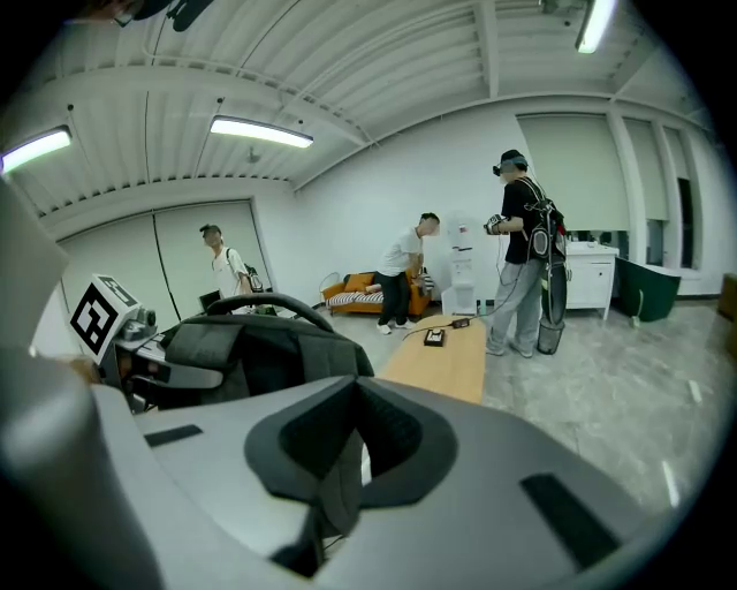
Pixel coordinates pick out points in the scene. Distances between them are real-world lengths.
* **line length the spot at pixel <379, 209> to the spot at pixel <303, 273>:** 1921 millimeters
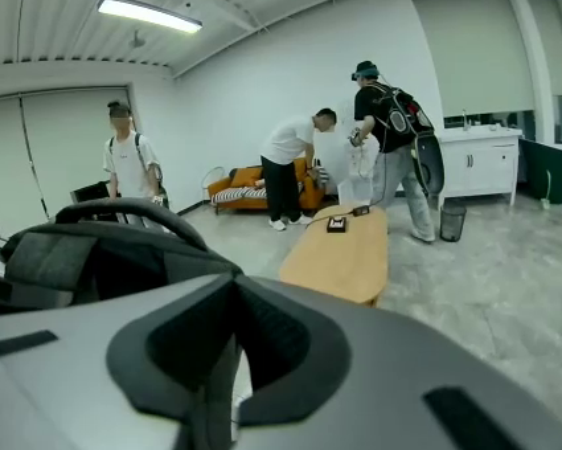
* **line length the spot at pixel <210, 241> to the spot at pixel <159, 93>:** 2634 millimeters
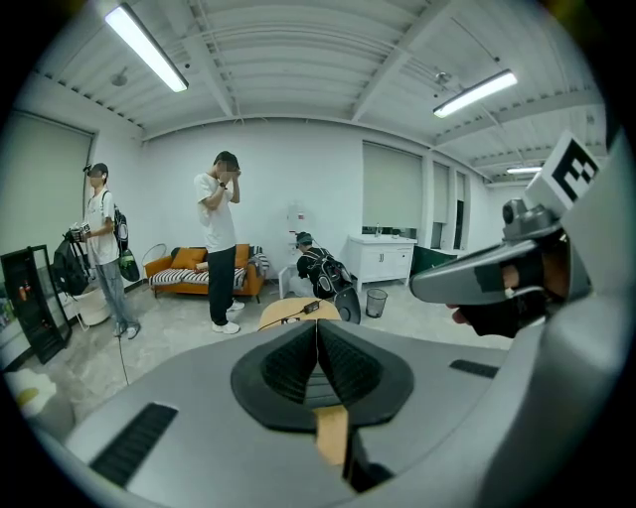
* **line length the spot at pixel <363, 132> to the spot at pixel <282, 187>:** 1625 millimeters
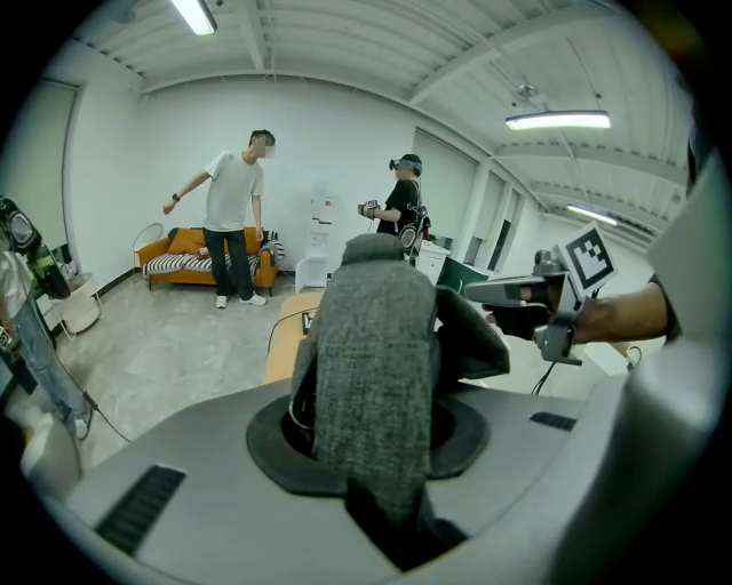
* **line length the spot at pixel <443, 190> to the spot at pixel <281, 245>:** 2571 millimeters
